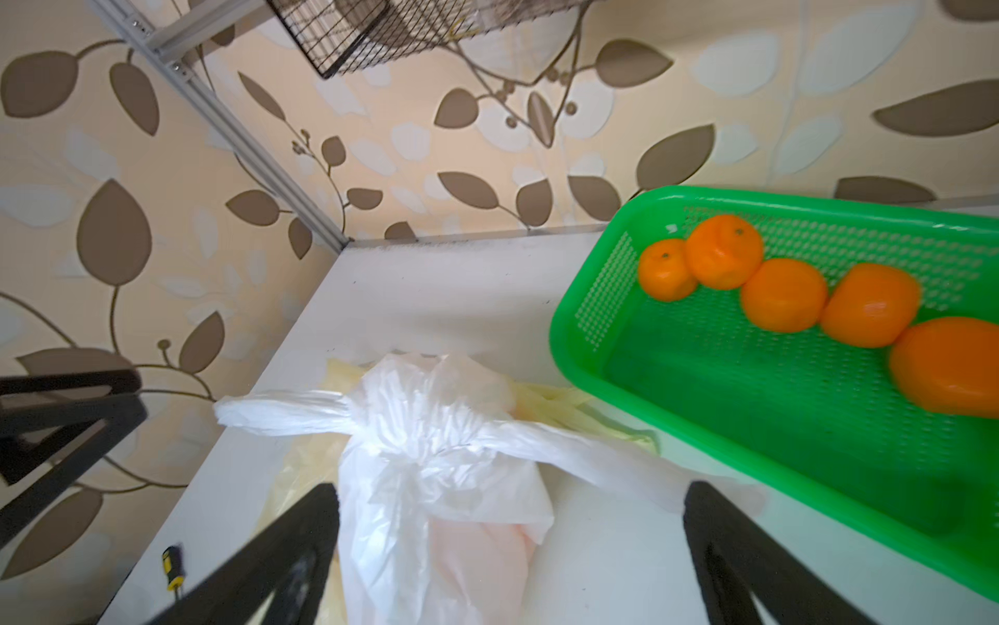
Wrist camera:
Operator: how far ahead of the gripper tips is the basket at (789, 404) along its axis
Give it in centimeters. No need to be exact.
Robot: 20
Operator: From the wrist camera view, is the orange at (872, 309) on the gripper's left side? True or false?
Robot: False
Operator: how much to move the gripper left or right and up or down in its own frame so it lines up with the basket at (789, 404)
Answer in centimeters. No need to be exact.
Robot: right by 27; down by 14
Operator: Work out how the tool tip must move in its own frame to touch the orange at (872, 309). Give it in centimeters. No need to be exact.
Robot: right by 32; down by 5; forward by 21
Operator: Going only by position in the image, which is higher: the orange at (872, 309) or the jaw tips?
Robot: The orange at (872, 309)
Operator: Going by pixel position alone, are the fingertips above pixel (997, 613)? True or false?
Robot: True
